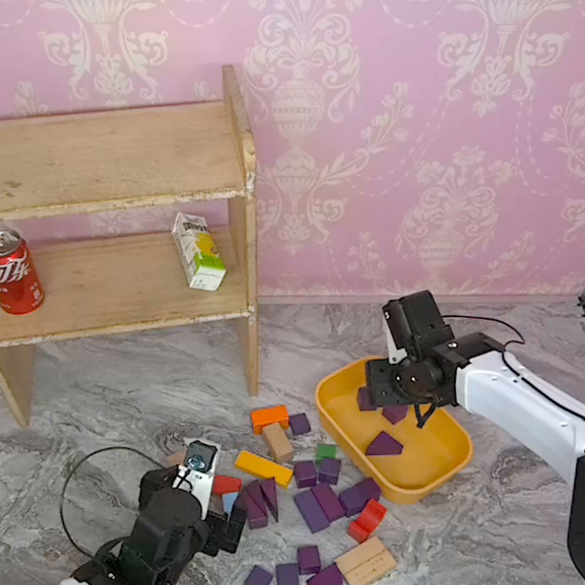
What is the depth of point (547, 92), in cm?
93.8
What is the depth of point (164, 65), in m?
0.90
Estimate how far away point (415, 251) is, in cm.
117.0
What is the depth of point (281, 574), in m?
0.90
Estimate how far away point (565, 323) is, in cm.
119.7
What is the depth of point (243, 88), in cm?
93.2
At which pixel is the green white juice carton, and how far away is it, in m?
(198, 250), 0.924 m
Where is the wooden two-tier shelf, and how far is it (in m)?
(94, 286), 0.959 m
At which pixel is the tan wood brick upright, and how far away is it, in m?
(281, 449), 0.993 m
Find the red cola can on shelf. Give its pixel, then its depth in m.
(6, 263), 0.839 m
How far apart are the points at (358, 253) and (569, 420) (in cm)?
67.3
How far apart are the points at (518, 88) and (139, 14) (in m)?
0.55
